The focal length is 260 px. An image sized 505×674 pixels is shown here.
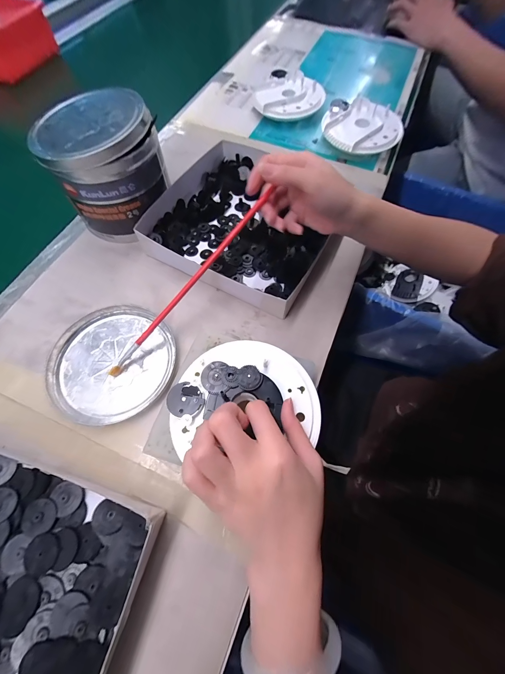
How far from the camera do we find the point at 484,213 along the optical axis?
65.4cm

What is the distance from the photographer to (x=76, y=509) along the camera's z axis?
8.87 inches

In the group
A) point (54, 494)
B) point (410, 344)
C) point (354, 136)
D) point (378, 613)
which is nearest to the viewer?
point (54, 494)

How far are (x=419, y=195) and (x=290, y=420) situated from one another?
2.463ft

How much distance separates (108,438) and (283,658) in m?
0.206

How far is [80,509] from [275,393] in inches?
7.64

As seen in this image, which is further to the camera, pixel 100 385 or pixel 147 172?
pixel 147 172

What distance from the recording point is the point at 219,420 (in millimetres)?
159

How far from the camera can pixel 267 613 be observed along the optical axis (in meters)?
0.163

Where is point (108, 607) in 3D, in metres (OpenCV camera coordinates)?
(-0.108, 0.203, 0.198)

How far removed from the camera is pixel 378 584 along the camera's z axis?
11.17 inches

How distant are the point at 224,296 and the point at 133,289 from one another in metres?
0.111

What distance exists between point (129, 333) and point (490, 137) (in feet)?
2.858

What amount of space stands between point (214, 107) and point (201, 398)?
555 millimetres

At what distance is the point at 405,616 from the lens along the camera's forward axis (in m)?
0.262

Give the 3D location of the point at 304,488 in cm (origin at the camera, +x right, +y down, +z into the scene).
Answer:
(3.3, 9.6, 16.8)

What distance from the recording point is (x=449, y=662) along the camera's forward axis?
0.233 meters

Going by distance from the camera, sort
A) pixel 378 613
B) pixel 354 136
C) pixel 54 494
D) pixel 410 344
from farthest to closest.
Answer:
pixel 410 344
pixel 354 136
pixel 378 613
pixel 54 494

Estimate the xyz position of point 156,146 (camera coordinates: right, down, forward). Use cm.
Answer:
(-11.0, -21.7, 30.2)

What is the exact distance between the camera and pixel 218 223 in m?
0.368

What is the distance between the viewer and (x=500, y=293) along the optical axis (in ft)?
0.878

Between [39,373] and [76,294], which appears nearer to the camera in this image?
[39,373]

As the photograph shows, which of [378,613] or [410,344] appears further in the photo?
[410,344]
